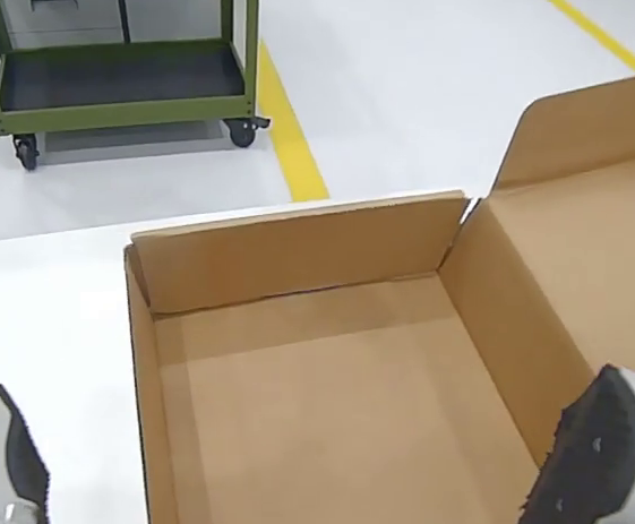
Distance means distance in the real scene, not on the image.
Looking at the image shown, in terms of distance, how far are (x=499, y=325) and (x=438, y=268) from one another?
0.07 m

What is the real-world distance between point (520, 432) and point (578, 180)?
0.16m

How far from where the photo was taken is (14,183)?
1405 mm

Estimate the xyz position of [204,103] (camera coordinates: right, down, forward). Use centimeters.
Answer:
(-29.7, -39.8, 146.0)

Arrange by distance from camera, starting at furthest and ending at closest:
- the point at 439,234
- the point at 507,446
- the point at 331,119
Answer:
1. the point at 331,119
2. the point at 439,234
3. the point at 507,446

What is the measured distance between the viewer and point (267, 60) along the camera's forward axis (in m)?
1.97

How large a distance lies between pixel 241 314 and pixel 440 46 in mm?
2059

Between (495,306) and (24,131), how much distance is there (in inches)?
54.70

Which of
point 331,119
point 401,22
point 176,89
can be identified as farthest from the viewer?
point 401,22

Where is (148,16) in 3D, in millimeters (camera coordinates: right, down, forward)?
(-482, -683, 1632)

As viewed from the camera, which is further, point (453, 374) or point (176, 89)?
point (176, 89)

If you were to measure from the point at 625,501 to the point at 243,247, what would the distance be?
27.7cm

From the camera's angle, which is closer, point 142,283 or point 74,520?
point 74,520

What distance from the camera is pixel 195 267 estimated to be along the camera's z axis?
1.090ft

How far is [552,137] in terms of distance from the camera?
1.107 feet

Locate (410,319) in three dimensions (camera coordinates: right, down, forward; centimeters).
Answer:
(5.9, 3.8, 36.1)

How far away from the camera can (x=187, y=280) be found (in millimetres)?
337

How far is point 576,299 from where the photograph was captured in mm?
292

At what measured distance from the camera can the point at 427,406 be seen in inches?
12.41

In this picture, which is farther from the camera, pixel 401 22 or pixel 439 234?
pixel 401 22

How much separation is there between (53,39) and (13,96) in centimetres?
27.0

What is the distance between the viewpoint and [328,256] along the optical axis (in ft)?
1.17

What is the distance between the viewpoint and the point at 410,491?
277mm
